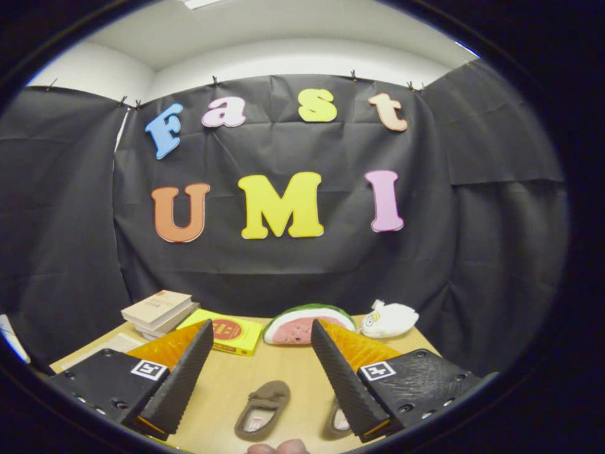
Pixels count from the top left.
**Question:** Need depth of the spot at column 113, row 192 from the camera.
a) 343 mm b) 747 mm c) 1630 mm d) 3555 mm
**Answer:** b)

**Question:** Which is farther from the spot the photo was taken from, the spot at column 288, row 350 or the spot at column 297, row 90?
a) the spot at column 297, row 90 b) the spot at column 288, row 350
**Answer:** a)

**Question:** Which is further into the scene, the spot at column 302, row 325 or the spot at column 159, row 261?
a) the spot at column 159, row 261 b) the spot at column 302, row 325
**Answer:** a)

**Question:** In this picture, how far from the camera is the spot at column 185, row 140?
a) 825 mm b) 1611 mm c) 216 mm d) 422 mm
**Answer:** a)

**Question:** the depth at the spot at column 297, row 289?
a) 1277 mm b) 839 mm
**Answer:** b)

